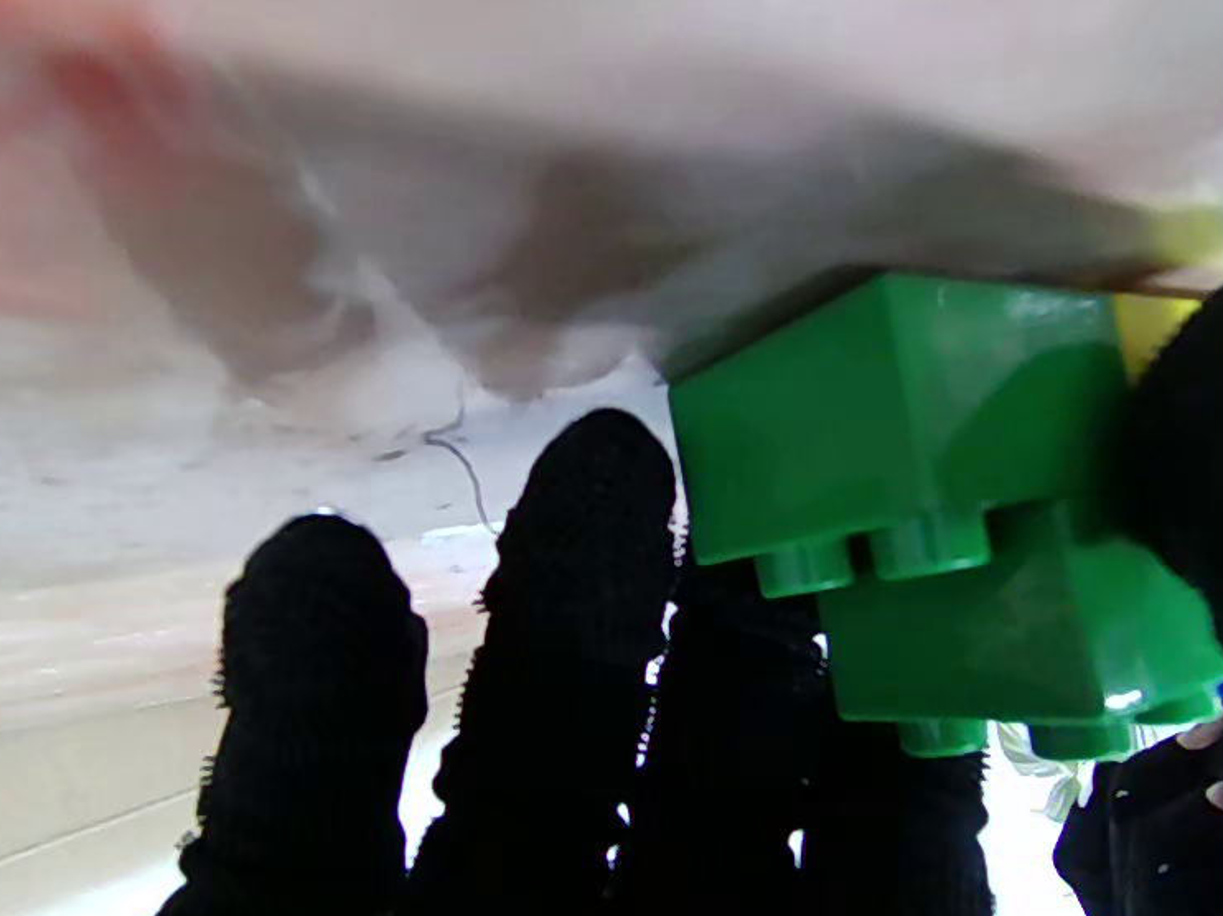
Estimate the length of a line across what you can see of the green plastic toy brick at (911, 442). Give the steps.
True size ≈ 4.1 cm
Edge pixels: (862, 286), (998, 720)
Size in pixels = √((998 - 862)² + (720 - 286)²) = 455 px
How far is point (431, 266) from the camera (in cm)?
6.0
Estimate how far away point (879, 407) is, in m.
0.07
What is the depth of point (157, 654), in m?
0.23
